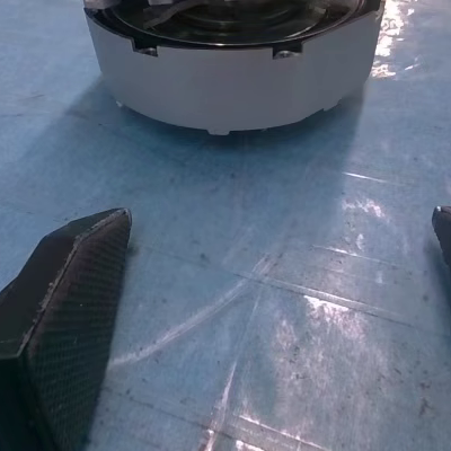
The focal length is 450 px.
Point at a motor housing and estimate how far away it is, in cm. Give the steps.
Pixel: (231, 79)
Opposite edges: (87, 21), (380, 21)
Size in pixels = 380 − 87 = 293 px
Physical size ≈ 7.8 cm
Distance from the camera = focal length × physical size ÷ size in pixels = 450 × 7.8 ÷ 293 = 12.0 cm
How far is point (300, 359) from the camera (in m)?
0.089
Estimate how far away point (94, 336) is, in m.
0.080
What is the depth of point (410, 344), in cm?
9.1
